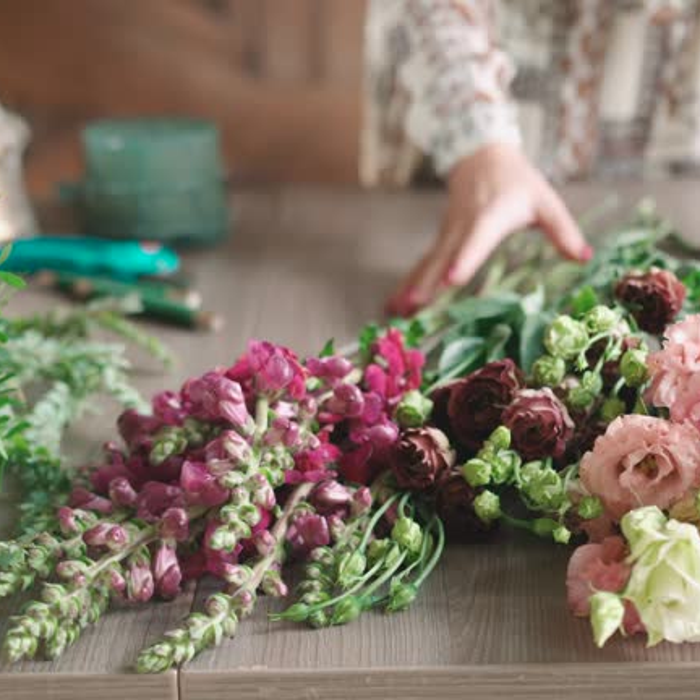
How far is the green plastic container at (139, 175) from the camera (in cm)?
129.2
